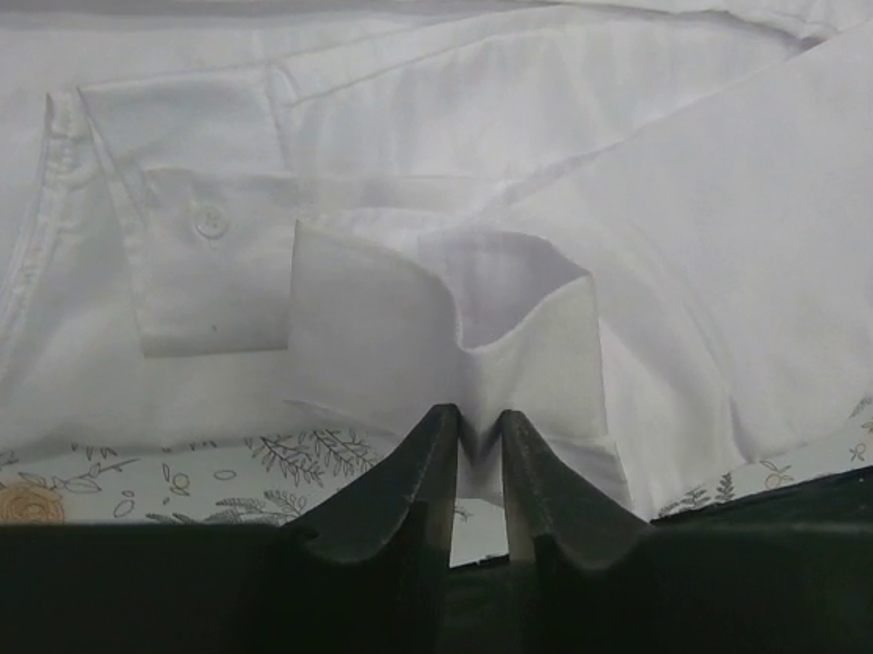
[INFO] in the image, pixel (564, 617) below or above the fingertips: below
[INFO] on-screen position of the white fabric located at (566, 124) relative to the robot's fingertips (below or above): above
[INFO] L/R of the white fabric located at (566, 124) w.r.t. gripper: right
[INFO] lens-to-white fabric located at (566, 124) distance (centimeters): 24.8
